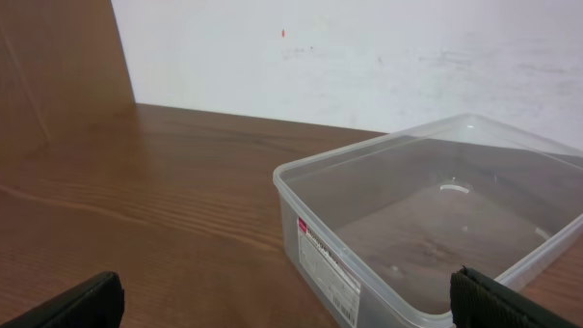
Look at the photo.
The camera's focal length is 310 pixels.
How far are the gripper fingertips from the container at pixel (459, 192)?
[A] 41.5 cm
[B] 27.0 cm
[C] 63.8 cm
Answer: A
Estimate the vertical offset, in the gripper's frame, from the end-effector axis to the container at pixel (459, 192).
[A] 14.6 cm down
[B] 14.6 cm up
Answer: A
